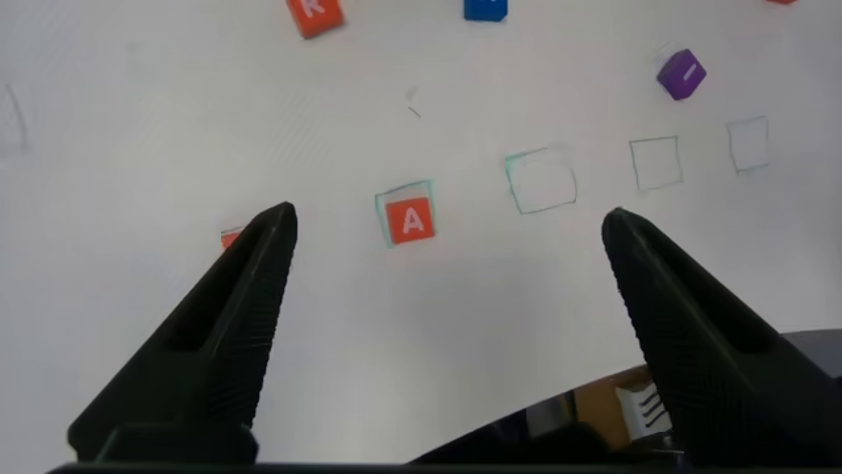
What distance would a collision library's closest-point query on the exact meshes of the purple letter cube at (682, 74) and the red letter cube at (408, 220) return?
around 24 cm
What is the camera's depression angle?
around 74°
